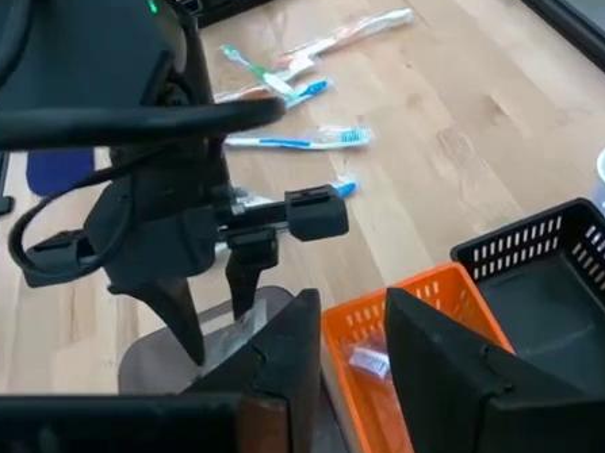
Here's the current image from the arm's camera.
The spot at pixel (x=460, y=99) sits 48 cm from the camera.
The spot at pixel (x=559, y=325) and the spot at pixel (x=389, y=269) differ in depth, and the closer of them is the spot at pixel (x=559, y=325).
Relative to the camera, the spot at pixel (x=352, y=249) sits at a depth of 41 cm.
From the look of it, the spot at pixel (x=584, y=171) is 39 cm from the camera.
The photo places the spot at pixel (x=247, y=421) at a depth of 4 cm.
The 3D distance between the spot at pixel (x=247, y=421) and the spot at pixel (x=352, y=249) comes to 38 cm.
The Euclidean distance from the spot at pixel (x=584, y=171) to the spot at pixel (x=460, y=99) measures 15 cm.
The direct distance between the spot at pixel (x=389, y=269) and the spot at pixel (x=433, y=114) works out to 19 cm.
